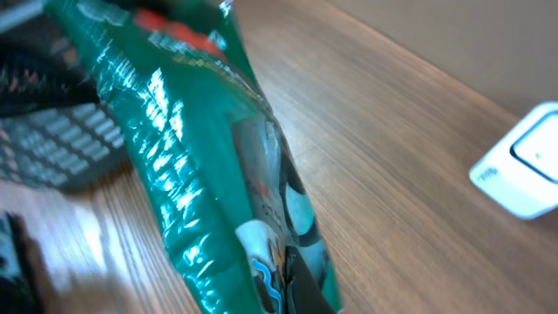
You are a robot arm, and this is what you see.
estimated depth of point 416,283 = 36 cm
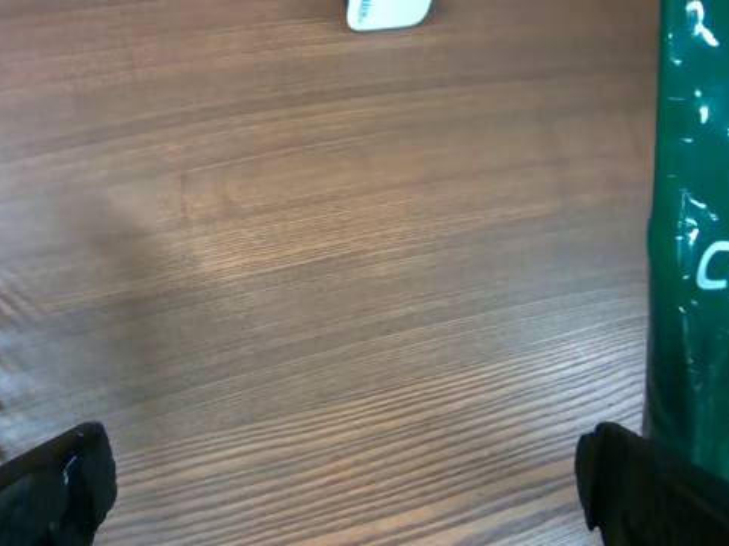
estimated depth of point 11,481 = 7 cm
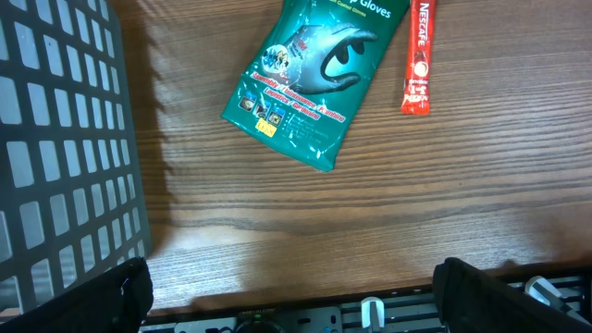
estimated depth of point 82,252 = 21 cm
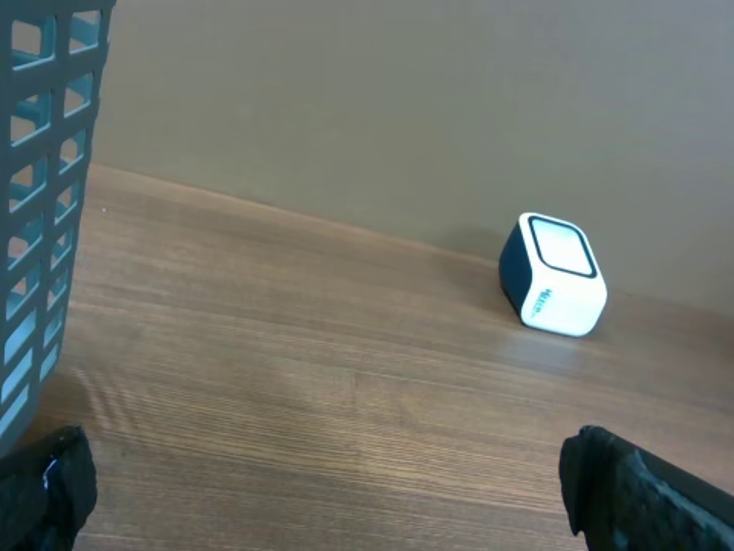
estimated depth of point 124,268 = 41 cm
